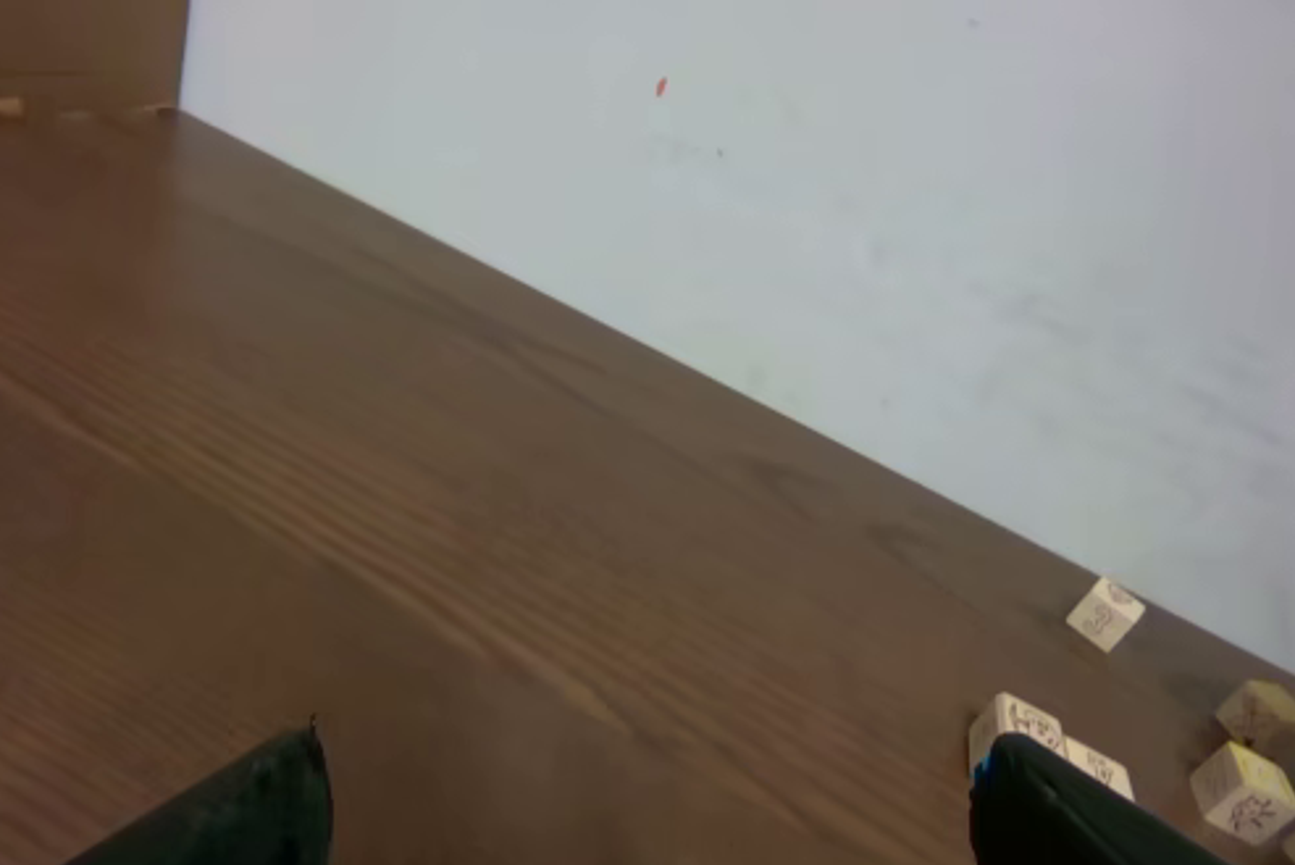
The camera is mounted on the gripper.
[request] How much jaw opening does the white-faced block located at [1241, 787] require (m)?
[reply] It measures about 0.043 meters.
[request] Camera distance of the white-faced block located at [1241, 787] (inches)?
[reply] The depth is 16.1 inches.
